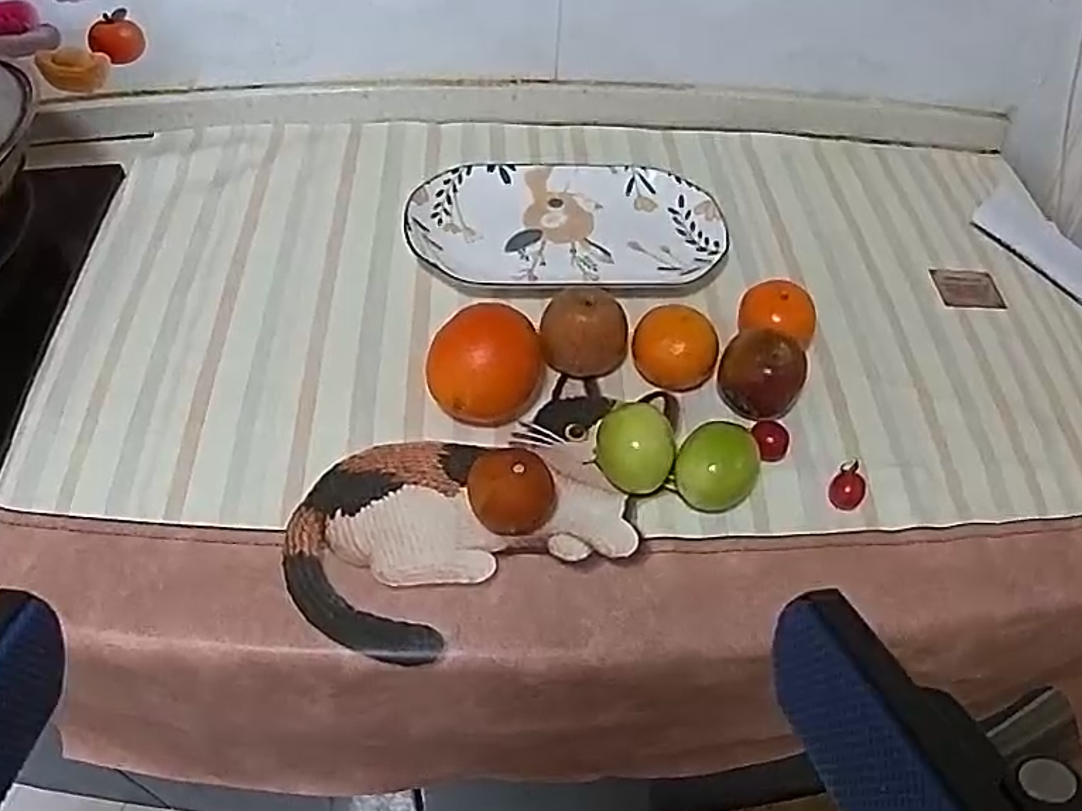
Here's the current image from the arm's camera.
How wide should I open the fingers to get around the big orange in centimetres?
Maybe 8.1 cm.
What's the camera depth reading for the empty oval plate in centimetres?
I'd estimate 74.2 cm.
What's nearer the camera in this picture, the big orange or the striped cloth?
It's the big orange.
